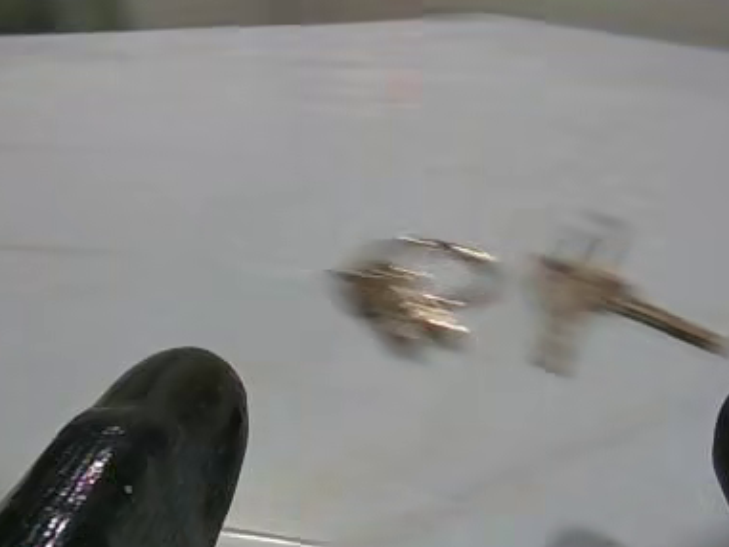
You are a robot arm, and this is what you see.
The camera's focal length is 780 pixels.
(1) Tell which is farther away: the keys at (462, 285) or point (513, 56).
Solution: point (513, 56)
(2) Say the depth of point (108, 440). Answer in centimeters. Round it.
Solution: 7
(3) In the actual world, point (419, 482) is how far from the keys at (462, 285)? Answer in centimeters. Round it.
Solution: 10
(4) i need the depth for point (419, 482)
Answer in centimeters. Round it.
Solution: 17
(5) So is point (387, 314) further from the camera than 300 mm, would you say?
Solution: no
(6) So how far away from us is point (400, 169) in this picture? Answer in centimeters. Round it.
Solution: 38
